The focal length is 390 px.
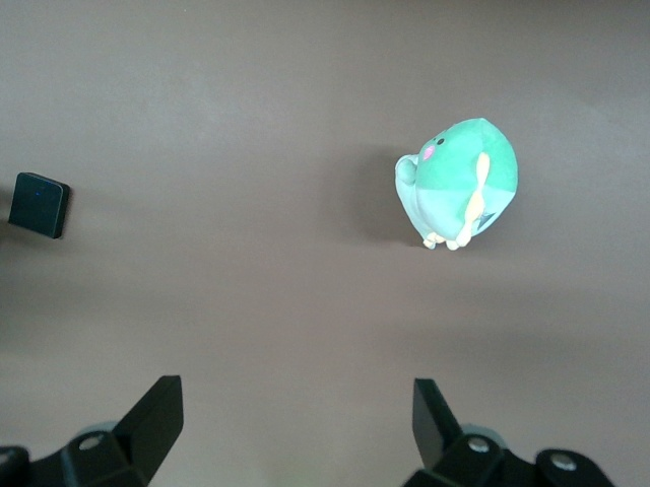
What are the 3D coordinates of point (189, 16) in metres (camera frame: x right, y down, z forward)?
(-0.192, -0.319, 0.542)

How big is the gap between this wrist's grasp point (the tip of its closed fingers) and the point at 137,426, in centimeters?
6.7

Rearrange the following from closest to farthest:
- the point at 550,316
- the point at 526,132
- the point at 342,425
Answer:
the point at 526,132, the point at 550,316, the point at 342,425

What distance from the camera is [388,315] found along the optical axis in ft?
1.952

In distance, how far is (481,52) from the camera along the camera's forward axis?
0.531 meters

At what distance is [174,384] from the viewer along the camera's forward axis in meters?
0.144

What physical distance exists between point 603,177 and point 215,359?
63.3 cm

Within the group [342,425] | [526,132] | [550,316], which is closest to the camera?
[526,132]

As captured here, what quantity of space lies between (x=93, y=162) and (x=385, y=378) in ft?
1.806

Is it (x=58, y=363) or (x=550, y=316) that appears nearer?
(x=550, y=316)

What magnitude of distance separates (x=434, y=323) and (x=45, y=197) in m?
0.613

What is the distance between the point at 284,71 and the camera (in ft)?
1.798

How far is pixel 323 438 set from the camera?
2.068ft

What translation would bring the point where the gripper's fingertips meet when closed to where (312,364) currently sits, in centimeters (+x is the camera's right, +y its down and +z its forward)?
(-1.3, 12.7, 44.9)

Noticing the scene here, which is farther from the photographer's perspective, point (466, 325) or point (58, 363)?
point (58, 363)

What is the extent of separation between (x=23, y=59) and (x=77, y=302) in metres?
0.366

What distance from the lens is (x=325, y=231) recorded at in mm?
581

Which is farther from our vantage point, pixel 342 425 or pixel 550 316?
pixel 342 425

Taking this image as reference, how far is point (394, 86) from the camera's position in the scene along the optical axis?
1.785ft

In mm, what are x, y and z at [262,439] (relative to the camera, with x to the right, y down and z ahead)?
(-106, 318, 637)

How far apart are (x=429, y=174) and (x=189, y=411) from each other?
52.7cm

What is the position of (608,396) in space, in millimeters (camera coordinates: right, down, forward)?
(429, 231, 593)

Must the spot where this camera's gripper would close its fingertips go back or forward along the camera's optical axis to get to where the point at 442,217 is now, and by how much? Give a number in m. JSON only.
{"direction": "forward", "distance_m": 0.251}

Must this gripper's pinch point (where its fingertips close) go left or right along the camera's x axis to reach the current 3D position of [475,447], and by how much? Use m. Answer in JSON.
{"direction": "right", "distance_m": 0.050}

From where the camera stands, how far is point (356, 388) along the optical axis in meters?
0.614

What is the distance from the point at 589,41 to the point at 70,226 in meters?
0.789

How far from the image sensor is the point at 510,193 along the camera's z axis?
1.311ft
